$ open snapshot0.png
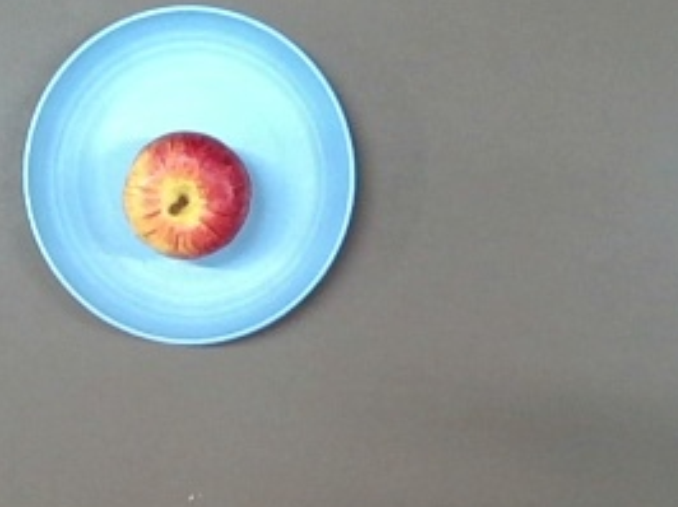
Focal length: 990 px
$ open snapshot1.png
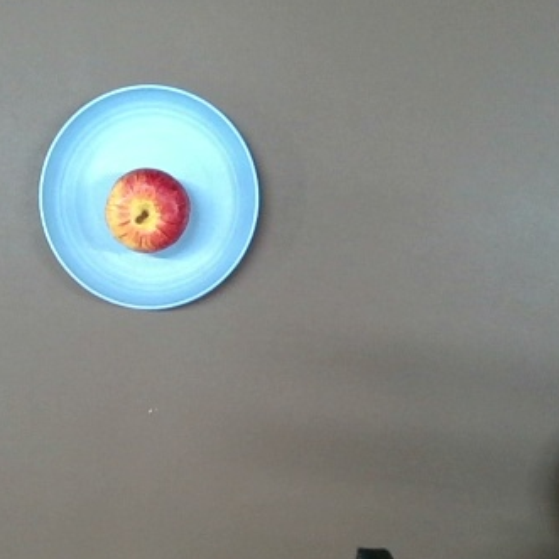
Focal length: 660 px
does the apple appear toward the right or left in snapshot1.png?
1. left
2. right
1
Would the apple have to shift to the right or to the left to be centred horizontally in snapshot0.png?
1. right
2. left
1
